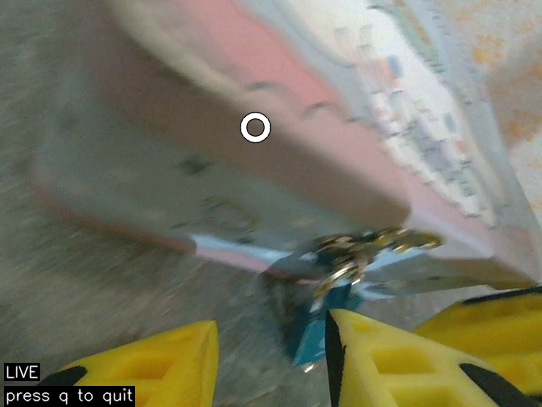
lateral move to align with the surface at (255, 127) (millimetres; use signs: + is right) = -3
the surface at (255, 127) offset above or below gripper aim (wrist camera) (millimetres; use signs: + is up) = 60
